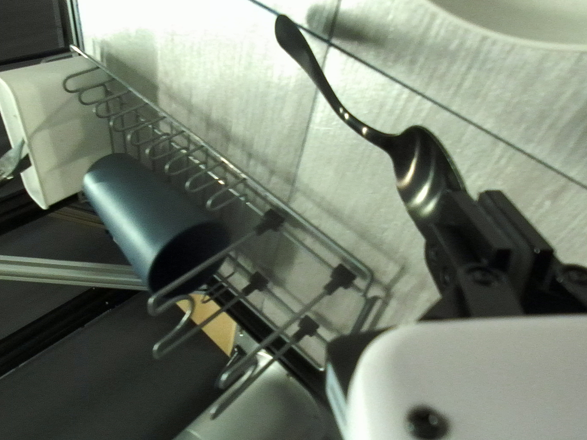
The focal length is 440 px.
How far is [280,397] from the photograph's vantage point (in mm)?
466

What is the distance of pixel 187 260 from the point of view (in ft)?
1.368

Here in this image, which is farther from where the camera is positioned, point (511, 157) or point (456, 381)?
point (511, 157)

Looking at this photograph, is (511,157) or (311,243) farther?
(311,243)

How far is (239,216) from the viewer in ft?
1.379

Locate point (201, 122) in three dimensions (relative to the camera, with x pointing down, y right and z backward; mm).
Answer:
(-87, -82, -395)

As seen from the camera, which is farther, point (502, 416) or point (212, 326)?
point (212, 326)

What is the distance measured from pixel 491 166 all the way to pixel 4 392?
881 millimetres

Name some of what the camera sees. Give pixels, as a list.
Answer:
- spoon (417, 167)

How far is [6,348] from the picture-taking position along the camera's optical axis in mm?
805

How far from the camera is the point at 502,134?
223 millimetres

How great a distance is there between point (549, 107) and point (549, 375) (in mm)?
170

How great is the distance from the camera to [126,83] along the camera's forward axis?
435 mm

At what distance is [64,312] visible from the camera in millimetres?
866

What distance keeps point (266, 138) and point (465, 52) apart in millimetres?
169

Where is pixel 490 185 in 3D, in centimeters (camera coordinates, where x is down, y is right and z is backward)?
(-1.9, 10.7, -23.9)

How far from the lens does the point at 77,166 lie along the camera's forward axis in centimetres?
48.0

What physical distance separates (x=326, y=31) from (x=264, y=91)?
74 mm
